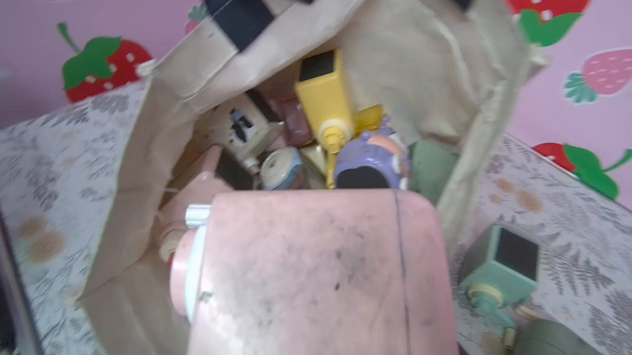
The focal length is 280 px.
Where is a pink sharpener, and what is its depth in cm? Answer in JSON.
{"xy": [312, 308], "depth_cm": 6.6}
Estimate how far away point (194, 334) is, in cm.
6.5
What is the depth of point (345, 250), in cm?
7.0
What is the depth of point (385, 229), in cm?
7.2
